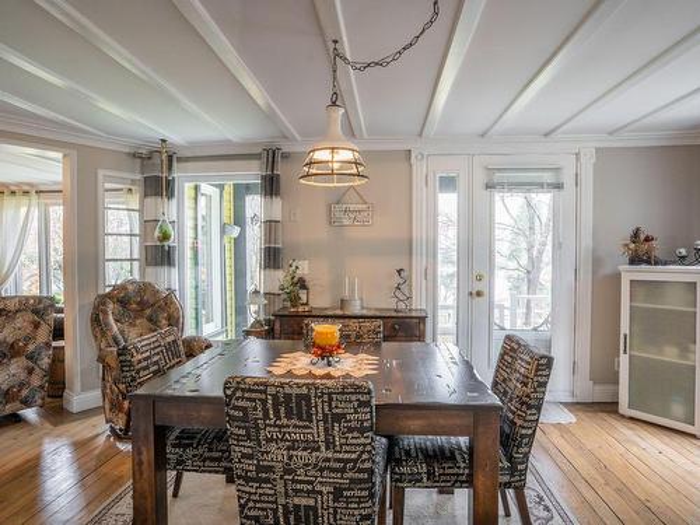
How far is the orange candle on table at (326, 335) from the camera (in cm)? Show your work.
Edge pixels: (312, 335), (340, 335)
True span ≈ 13.0 cm
Span in the image = 340 - 312 = 28 px
Focal length ≈ 450 px
Depth = focal length * true span / span in the image = 450 * 13.0 / 28 = 208.9 cm
